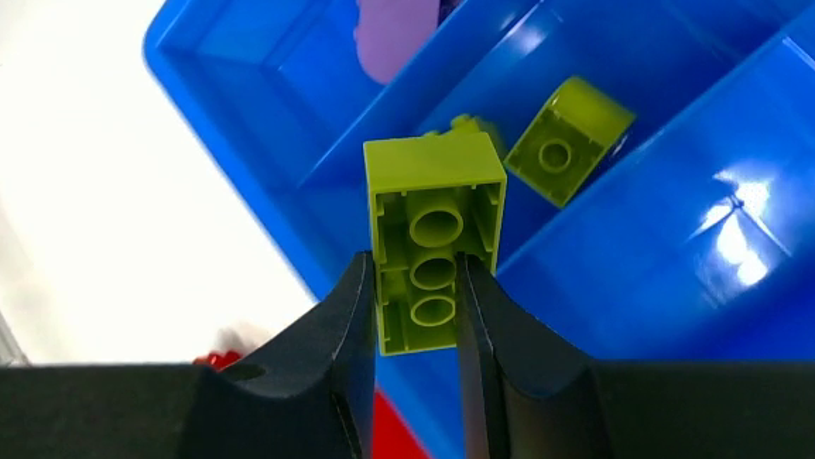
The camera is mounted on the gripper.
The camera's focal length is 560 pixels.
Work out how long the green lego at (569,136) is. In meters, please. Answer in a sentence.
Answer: The estimated length of the green lego at (569,136) is 0.047 m.
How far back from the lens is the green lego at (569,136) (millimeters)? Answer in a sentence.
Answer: The green lego at (569,136) lies at roughly 226 mm from the camera.
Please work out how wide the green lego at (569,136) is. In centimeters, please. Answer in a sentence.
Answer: The green lego at (569,136) has a width of 3.1 cm.
